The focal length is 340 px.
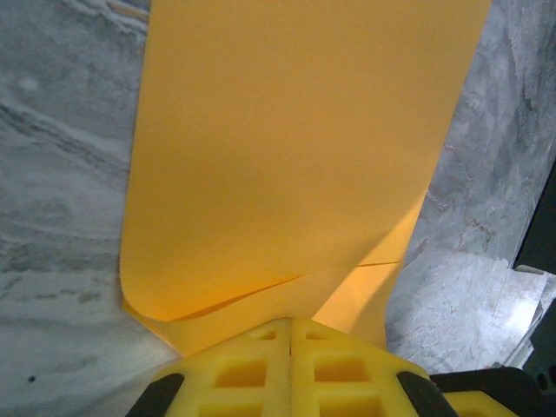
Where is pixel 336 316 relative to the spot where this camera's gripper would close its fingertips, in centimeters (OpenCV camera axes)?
(1.6, -0.1, 1.5)

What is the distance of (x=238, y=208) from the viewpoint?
70mm

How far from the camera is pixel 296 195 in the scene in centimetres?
8.1

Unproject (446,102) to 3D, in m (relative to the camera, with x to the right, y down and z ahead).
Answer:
(0.058, -0.037, 0.119)

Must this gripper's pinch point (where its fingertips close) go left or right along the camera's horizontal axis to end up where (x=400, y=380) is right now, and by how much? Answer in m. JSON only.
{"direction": "right", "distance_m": 0.019}

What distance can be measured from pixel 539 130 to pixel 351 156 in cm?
20.0

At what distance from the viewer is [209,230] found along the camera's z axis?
0.07 m

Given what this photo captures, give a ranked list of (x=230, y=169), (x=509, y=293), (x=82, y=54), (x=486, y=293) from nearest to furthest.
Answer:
(x=82, y=54), (x=230, y=169), (x=486, y=293), (x=509, y=293)

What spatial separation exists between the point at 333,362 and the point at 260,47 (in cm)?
6.4

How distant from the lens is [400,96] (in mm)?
99

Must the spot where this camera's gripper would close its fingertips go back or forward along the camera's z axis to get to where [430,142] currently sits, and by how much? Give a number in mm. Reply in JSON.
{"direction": "forward", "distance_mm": 27}

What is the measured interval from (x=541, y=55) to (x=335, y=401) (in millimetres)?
208

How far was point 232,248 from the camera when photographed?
2.85 inches

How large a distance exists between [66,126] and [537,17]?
200 millimetres

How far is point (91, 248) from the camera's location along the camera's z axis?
5.3 cm

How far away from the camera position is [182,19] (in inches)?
2.06

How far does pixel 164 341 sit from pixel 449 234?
0.14 m

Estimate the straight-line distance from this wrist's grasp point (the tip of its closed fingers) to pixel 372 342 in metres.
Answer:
0.05

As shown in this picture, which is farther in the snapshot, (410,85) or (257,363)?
(410,85)

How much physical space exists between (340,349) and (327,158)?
0.04 m

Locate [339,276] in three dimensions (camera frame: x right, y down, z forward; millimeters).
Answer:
(17, 20, 102)

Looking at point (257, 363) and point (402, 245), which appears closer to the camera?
point (257, 363)

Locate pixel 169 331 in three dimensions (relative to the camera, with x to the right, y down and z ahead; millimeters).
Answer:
(-22, 24, 67)

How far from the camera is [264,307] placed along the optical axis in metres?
0.08

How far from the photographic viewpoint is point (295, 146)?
76 millimetres

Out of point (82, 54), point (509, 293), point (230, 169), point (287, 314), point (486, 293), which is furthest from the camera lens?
point (509, 293)

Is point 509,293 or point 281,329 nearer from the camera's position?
point 281,329
